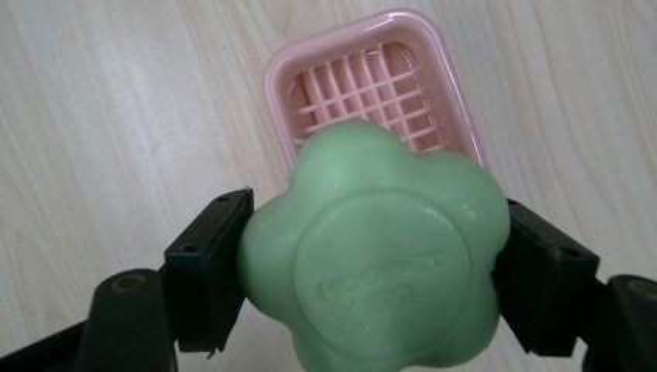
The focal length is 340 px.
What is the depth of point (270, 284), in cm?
7.3
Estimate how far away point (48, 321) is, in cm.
17.7
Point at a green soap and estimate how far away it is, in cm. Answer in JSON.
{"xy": [371, 247], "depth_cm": 6.8}
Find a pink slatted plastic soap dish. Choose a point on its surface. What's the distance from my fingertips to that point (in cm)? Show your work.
Where the fingertips would meet: pixel (354, 211), depth ≈ 11.2 cm
Pink slatted plastic soap dish: pixel (368, 72), depth ≈ 16.2 cm
Ahead = object depth - fingertip depth = 16.2 - 11.2 = 5.0 cm
Right of the fingertips ≈ 1.1 cm
Down from the fingertips ≈ -6.4 cm
Distance = √(ahead² + right² + down²) = √(5.0² + 1.1² + (-6.4)²) = 8.2 cm
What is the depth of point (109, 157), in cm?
17.6
